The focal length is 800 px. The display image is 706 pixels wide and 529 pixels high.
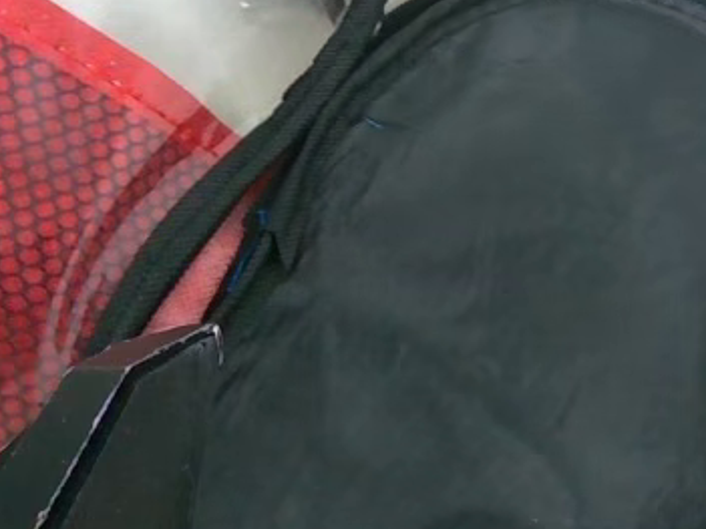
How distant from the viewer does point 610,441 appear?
0.584 feet

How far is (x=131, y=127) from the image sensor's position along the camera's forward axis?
0.168 meters

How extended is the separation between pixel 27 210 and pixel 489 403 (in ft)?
0.346

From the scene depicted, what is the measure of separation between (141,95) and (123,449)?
11.2 cm

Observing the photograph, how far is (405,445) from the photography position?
6.80 inches

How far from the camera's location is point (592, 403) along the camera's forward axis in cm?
17.9

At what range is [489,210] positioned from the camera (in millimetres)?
186

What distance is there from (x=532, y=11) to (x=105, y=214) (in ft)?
0.376

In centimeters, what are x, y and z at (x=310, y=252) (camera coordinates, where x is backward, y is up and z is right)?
(-17.9, 0.3, -0.9)

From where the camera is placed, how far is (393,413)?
0.174m

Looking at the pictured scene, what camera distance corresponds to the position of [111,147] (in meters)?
0.167

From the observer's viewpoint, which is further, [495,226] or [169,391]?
[495,226]

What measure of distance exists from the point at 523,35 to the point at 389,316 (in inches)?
3.14

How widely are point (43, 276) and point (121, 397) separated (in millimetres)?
98

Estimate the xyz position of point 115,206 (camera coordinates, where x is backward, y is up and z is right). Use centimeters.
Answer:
(-16.9, 1.2, -5.0)

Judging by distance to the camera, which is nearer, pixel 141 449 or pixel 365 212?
pixel 141 449

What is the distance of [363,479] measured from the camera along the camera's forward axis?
17.0cm

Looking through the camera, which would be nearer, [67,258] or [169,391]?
[169,391]

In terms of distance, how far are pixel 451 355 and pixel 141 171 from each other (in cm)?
7.8

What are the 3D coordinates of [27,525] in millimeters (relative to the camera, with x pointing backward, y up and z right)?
(-61, -20, -24)

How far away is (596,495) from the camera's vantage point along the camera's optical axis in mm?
175
